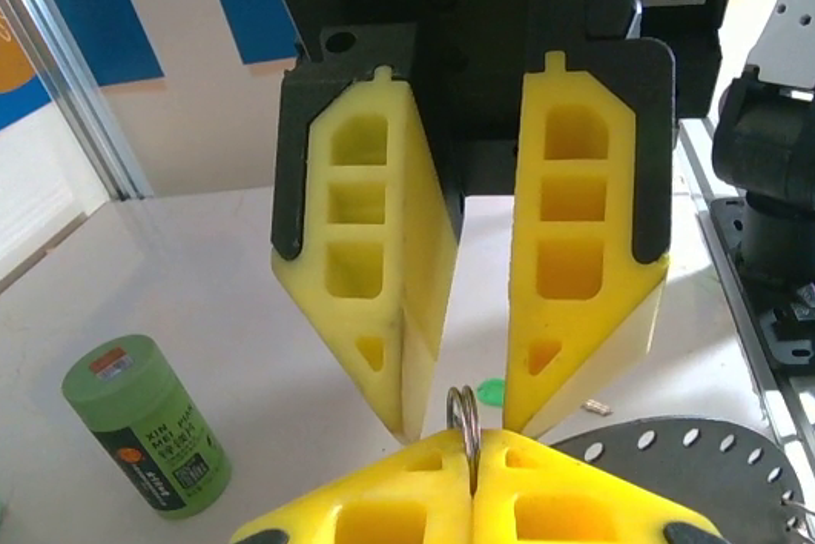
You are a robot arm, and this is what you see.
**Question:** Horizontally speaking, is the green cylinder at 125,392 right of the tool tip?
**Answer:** No

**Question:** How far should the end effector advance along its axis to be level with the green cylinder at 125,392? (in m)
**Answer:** That'd be 0.176 m.

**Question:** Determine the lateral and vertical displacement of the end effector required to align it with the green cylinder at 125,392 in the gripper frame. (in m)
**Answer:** Move the gripper 0.180 m to the left and 0.135 m down.

